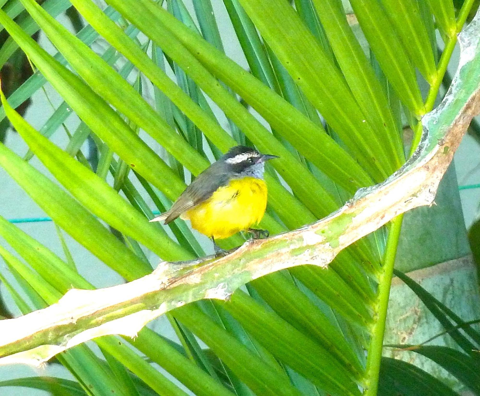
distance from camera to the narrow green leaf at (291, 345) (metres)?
approximately 0.573 metres

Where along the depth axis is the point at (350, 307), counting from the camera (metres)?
approximately 0.597 metres

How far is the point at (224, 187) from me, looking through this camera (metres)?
approximately 0.804 metres

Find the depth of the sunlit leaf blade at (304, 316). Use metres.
approximately 0.590 metres

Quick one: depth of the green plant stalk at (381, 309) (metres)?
approximately 0.607 metres

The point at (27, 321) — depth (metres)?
approximately 0.484 metres

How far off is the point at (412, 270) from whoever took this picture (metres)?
approximately 0.843 metres

